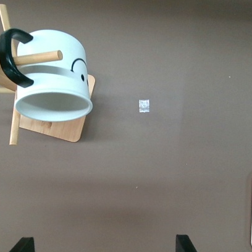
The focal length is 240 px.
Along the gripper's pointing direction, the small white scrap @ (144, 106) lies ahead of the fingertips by 42 centimetres.
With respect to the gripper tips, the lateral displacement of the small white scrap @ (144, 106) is 6 centimetres to the right.
